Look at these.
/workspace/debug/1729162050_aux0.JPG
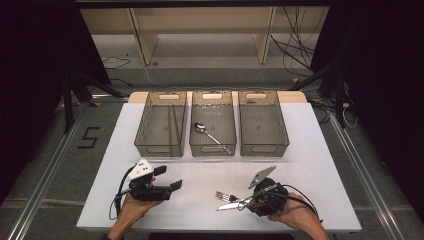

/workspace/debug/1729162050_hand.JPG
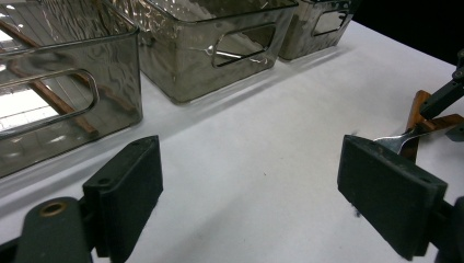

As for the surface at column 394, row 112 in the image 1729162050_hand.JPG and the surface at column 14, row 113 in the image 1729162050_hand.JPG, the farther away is the surface at column 394, row 112 in the image 1729162050_hand.JPG.
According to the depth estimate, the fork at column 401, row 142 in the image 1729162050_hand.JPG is 23.5 centimetres from the camera.
